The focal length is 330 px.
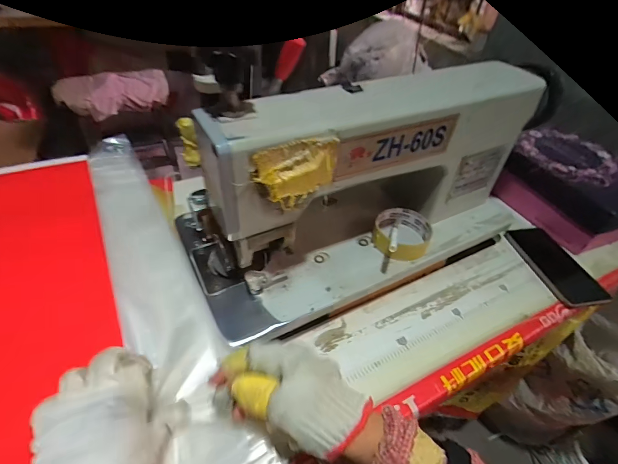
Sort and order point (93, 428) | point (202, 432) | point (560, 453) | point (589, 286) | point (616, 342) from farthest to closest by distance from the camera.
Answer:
point (560, 453) → point (616, 342) → point (589, 286) → point (202, 432) → point (93, 428)

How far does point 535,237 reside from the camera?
2.153 feet

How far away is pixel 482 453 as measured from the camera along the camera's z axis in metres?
1.044

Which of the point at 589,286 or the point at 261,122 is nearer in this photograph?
the point at 261,122

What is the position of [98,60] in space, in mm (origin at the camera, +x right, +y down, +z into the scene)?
(-980, -800, 1539)

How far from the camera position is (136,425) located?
0.253 meters

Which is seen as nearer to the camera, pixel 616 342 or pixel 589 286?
pixel 589 286

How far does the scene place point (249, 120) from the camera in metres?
0.305

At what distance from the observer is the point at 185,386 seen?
0.330 metres

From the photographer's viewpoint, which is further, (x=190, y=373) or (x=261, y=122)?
(x=190, y=373)

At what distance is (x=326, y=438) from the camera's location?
0.245 metres

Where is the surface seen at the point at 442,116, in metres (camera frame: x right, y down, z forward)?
(0.151, -0.131, 0.375)

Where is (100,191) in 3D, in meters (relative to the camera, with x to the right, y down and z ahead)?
(-0.324, -0.064, 0.514)

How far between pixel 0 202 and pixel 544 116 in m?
0.811

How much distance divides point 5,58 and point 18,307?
164.7cm

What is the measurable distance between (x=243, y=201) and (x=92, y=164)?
0.395m

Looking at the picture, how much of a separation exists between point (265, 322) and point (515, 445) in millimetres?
1090

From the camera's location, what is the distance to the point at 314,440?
0.246 meters

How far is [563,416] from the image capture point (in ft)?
2.403

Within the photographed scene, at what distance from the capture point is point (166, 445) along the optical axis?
0.939 feet

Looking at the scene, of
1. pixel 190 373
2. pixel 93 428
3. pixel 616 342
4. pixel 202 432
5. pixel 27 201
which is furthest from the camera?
pixel 616 342

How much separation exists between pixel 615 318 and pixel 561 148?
0.411 meters

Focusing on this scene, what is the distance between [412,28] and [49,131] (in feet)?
5.496
